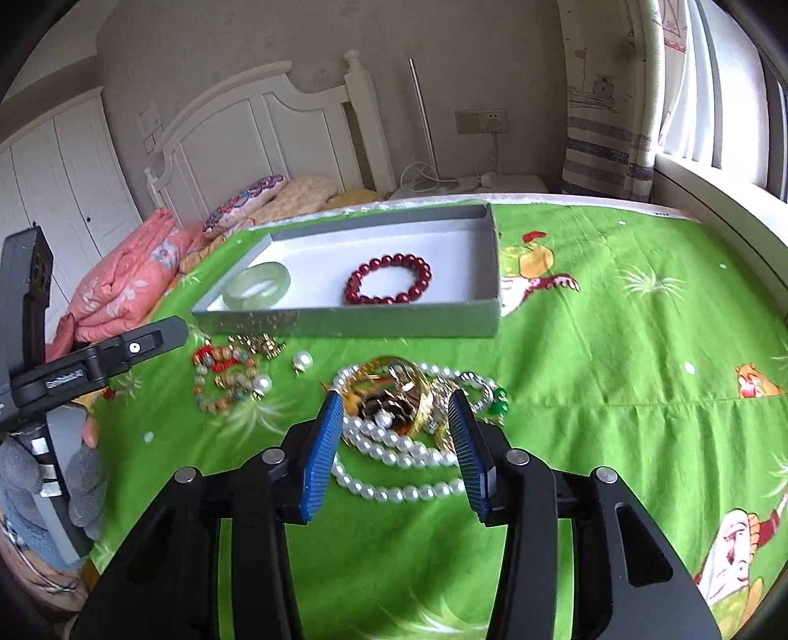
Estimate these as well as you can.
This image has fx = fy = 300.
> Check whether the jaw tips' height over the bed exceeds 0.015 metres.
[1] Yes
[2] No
1
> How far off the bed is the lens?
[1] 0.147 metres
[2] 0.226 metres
1
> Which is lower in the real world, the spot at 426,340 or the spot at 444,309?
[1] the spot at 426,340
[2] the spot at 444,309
1
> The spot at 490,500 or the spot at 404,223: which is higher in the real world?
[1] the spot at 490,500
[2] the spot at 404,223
1
